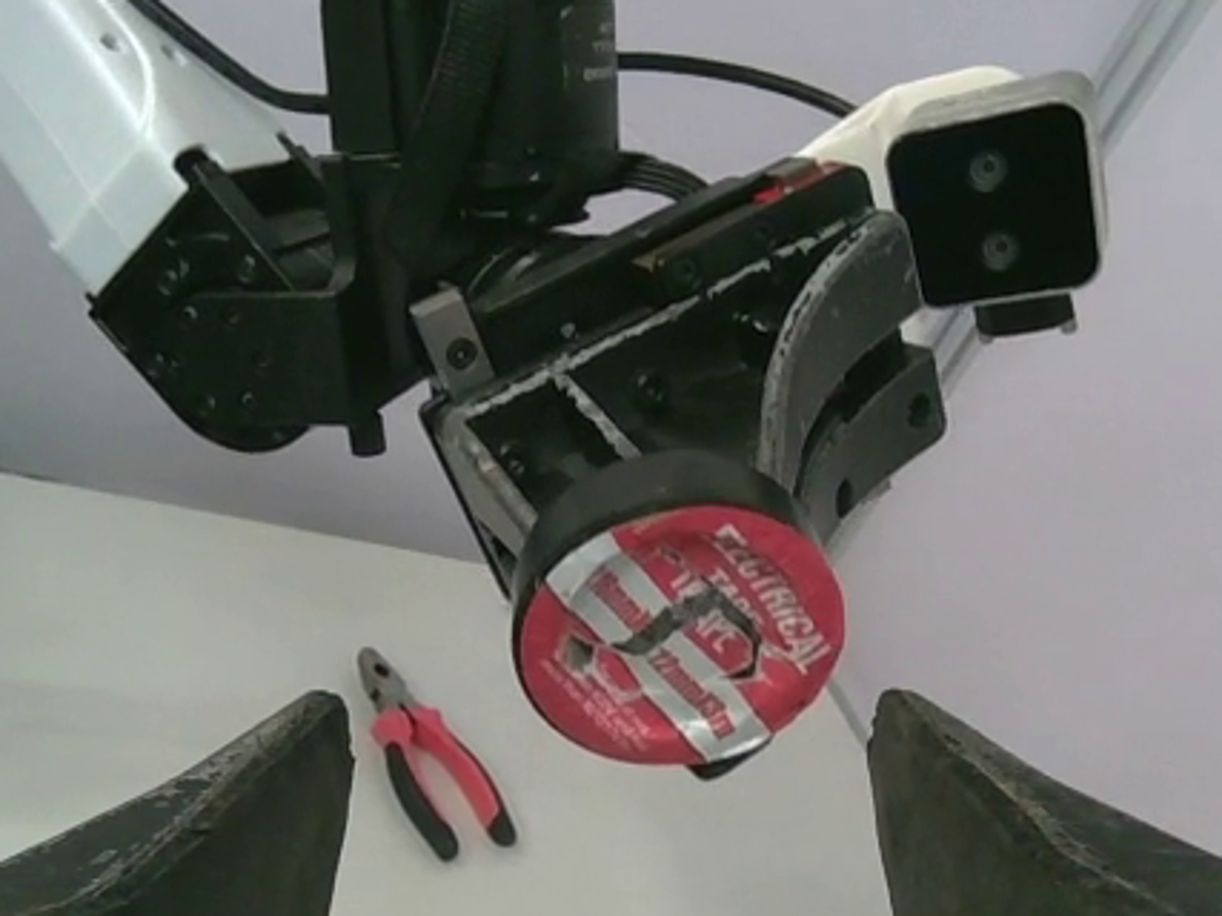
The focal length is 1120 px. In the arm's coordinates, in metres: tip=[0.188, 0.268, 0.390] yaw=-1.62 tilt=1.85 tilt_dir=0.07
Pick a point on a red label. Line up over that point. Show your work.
Red label: pixel (682, 636)
Going straight down, the gripper lands at: (610, 717)
Gap right in the image: about 0.003 m
Gap up in the image: about 0.000 m
Image right, in the arm's axes = (cos(yaw), sin(yaw)) = (cos(-1.62), sin(-1.62)) = (-0.049, -0.999)
Image up, in the arm's axes = (-sin(yaw), cos(yaw)) = (0.999, -0.049)
Move = gap right * image right + gap up * image up = 0.003 * (-0.049, -0.999) + 0.000 * (0.999, -0.049) = (0.000, -0.003) m
Goal = tip + move = (0.188, 0.268) + (0.000, -0.003) = (0.188, 0.265) m
Distance to move = sqrt(0.000^2 + (-0.003)^2) = 0.003 m
Already lined up (within 0.02 m)? 0.003 < 0.02, so yes
